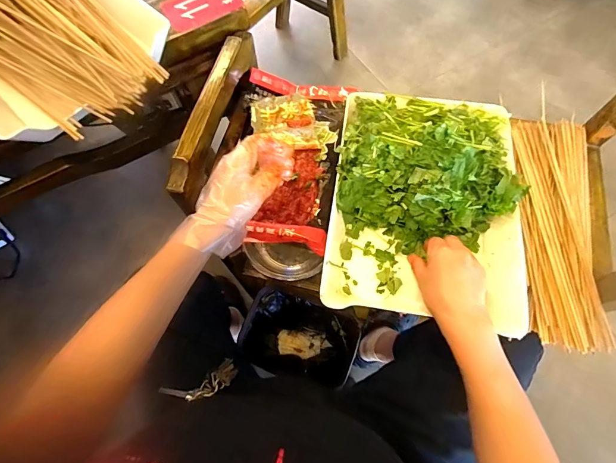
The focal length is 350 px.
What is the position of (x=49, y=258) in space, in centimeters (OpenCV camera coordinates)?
(-95.2, 9.8, 125.5)

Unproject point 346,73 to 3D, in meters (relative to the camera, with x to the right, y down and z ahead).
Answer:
(0.160, -0.662, 1.441)

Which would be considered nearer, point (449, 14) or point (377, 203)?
point (377, 203)

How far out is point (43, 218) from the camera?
150.4 cm

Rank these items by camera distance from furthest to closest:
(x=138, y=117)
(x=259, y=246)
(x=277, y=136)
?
(x=259, y=246), (x=138, y=117), (x=277, y=136)

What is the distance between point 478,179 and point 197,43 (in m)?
0.449

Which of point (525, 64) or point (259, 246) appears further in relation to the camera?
point (525, 64)

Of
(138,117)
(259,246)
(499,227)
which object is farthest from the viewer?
(259,246)

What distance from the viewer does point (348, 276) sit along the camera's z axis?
47.2cm

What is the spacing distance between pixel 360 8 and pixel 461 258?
1501mm

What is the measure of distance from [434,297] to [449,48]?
4.557 feet

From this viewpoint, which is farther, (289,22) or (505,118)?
(289,22)

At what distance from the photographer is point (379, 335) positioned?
0.822 metres

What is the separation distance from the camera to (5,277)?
117.6 centimetres

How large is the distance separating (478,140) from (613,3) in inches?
62.87

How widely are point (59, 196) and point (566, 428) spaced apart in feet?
6.480

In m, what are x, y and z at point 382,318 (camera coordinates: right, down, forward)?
(0.193, 0.225, 0.902)

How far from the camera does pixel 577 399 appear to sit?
918 millimetres

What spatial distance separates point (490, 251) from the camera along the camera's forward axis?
46.6cm

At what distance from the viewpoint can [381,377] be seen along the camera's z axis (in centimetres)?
56.9

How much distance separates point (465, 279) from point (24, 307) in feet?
4.982

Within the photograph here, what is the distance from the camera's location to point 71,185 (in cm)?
150.3

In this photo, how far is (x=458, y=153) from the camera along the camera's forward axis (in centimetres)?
42.3
